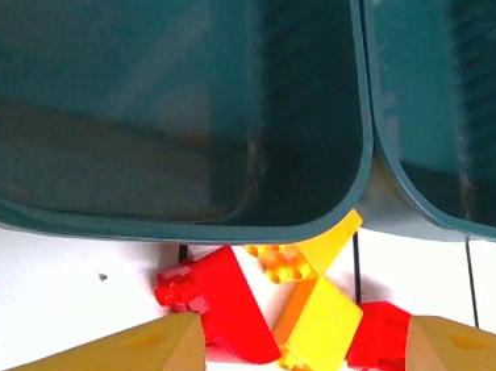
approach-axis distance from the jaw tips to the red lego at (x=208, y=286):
0.079 metres.
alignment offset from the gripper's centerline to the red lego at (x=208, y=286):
Left 0.034 metres; down 0.056 metres.
